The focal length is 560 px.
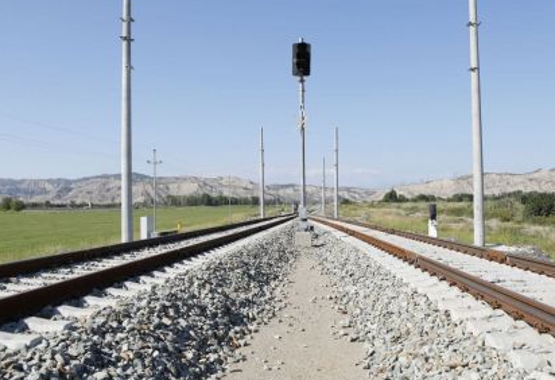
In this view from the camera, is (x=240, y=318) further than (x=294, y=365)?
Yes

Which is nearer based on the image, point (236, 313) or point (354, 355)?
point (354, 355)

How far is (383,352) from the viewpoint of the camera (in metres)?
7.41

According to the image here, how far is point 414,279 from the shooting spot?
11.1m

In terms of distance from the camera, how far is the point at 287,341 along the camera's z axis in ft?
28.5

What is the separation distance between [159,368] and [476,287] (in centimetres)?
507

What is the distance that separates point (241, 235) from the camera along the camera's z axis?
2667 cm

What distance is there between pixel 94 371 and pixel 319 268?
39.7ft

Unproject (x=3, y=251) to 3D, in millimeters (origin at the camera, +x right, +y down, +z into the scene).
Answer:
(-15080, 3392, 31731)

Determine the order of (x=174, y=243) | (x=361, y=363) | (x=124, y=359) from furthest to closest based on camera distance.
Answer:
(x=174, y=243) → (x=361, y=363) → (x=124, y=359)

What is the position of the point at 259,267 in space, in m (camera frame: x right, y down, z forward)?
(-0.50, 2.18, 15.68)

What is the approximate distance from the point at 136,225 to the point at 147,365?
67.6 m

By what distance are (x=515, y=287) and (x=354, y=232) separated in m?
19.0

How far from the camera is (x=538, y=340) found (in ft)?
18.4

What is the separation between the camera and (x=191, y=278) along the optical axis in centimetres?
1129

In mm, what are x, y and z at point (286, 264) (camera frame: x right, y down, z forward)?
(296, 2437, 18121)

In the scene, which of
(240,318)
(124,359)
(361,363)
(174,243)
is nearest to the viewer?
(124,359)

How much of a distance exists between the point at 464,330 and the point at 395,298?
128 inches

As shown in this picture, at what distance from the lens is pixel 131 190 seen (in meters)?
18.2

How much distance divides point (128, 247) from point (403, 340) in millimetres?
11519

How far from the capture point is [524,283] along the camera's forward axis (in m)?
9.93

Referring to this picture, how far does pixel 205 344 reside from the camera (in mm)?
8091

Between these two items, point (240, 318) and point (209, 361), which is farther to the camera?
point (240, 318)
